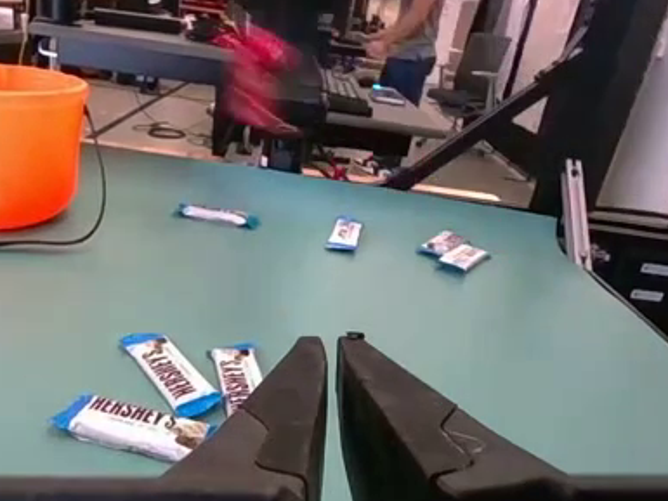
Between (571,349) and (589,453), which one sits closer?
(589,453)

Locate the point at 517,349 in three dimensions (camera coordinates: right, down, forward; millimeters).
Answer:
(149, 81, 472)

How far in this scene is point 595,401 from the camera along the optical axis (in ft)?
1.386

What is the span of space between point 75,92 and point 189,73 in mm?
610

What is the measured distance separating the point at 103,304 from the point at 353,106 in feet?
2.665

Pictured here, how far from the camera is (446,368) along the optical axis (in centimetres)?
42.5

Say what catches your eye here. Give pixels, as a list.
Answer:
- person [415,16]

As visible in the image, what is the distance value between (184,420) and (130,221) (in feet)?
1.036

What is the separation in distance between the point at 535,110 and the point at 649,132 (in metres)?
3.459

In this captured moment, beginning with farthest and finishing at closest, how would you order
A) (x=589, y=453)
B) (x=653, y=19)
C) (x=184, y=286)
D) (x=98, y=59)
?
(x=98, y=59)
(x=653, y=19)
(x=184, y=286)
(x=589, y=453)

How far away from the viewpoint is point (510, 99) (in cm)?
78.6

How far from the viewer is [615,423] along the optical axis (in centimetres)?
40.1

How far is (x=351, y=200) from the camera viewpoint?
751 mm

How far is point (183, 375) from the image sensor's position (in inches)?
13.63

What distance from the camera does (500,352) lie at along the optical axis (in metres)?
0.463

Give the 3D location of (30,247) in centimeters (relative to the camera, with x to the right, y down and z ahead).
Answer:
(-27.1, -0.3, 47.8)

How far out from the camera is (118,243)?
20.31 inches

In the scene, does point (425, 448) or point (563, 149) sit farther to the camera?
point (563, 149)
